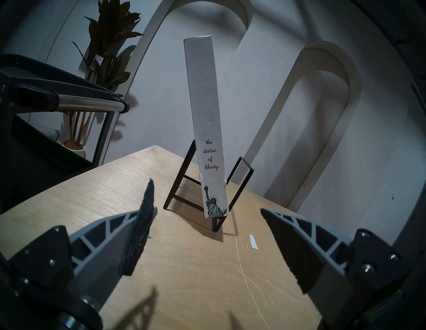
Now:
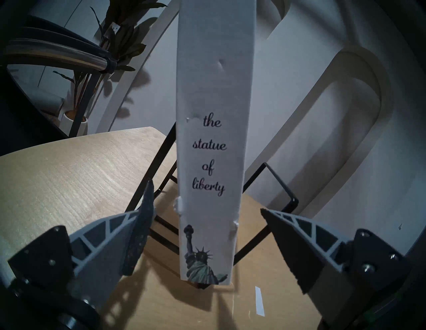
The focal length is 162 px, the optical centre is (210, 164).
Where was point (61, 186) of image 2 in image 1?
[125, 188]
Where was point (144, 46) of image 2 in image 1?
[128, 73]
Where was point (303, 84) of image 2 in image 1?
[273, 86]
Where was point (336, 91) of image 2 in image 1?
[304, 85]
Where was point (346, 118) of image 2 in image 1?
[317, 108]
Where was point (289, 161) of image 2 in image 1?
[273, 155]
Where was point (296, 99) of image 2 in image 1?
[269, 100]
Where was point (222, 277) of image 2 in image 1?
[224, 210]
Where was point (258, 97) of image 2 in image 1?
[236, 104]
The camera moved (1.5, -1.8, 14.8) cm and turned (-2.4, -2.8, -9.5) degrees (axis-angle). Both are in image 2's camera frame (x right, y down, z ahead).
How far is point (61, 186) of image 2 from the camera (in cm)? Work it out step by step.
Match in image 1: (125, 188)
Lens distortion: too large to triangulate
Depth by eye ~ 15.4 cm
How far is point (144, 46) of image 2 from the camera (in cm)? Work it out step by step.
Match in image 1: (128, 73)
Lens distortion: too large to triangulate
Depth by eye ~ 106.3 cm
